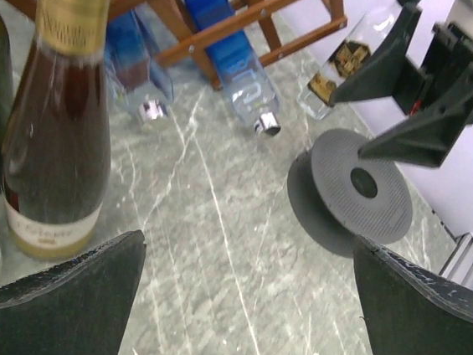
[request] Dragging the grey spool seen at 348,192 to the left in the image: toward the centre or away from the centre?
[reply] toward the centre
[request] From the viewpoint of someone looking out from the camera, is the grey spool seen at 348,192 on their right or left?
[reply] right
